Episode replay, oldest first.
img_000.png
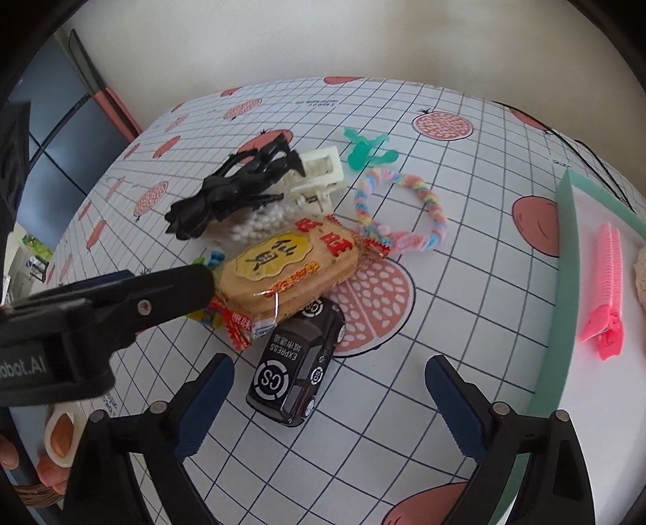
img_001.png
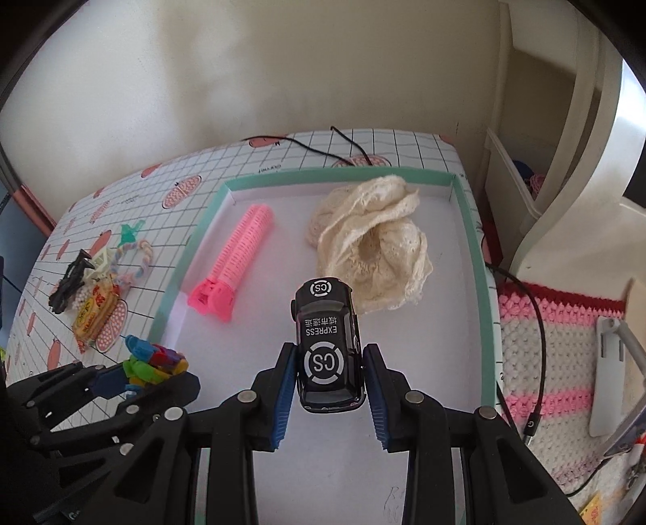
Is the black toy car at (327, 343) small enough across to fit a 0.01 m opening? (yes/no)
no
